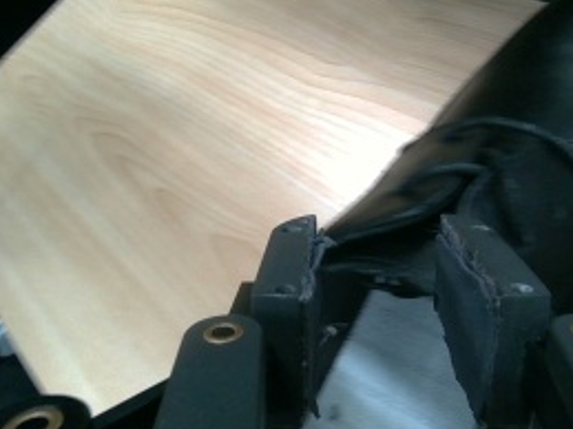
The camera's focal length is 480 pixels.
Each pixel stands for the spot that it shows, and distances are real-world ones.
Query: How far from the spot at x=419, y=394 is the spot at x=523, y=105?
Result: About 12.3cm, straight-line.
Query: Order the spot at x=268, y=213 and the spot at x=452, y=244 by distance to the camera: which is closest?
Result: The spot at x=452, y=244, by the look of it.
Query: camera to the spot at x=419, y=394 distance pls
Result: The spot at x=419, y=394 sits about 19.6cm away.
